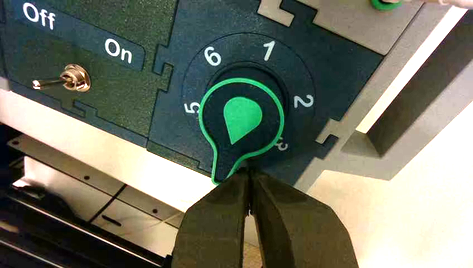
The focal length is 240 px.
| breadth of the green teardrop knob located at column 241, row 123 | 4.0 centimeters. |
